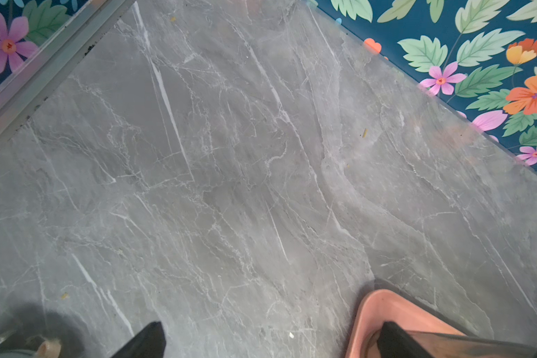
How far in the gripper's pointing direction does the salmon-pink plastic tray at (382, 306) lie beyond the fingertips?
The gripper's remaining advance to be level with the salmon-pink plastic tray at (382, 306) is 123 millimeters.
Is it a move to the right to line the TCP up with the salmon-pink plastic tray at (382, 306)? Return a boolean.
true
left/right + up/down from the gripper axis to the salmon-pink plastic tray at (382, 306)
To line the gripper up with the salmon-pink plastic tray at (382, 306) in its own frame, it should move 121 millimeters to the right and 130 millimeters down.
